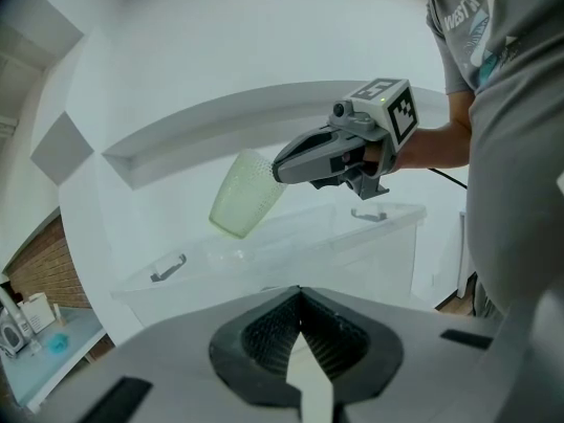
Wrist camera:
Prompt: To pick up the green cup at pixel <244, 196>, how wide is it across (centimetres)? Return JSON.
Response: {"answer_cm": 7}

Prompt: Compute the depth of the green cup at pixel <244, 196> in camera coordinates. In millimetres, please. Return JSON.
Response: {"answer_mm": 185}

